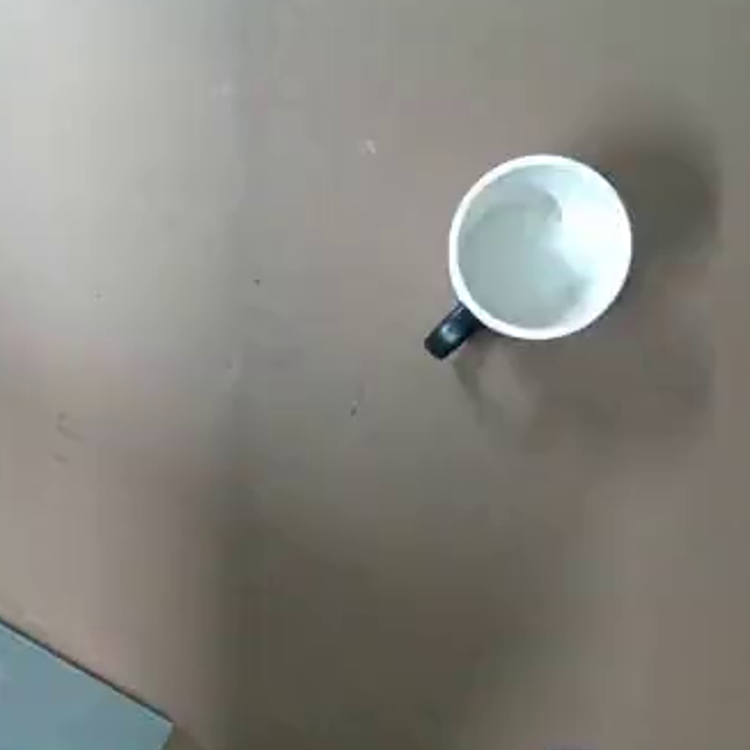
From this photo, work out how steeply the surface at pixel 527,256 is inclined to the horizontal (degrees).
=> 2
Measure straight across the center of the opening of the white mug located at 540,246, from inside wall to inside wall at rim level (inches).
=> 3
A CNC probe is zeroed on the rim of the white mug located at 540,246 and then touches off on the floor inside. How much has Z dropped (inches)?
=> 3
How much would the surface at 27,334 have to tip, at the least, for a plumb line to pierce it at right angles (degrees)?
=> 0
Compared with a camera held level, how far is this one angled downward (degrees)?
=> 87
